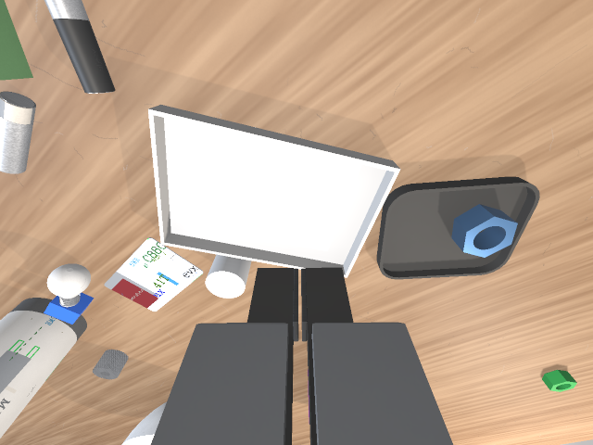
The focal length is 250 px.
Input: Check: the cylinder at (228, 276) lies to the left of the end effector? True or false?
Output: True.
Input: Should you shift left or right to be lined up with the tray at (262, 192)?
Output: left
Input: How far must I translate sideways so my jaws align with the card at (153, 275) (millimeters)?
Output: 132 to the left
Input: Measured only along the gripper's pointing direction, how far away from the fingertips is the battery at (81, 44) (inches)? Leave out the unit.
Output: 3.4
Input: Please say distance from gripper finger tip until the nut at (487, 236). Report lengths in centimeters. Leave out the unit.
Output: 17.3
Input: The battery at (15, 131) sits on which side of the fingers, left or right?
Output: left
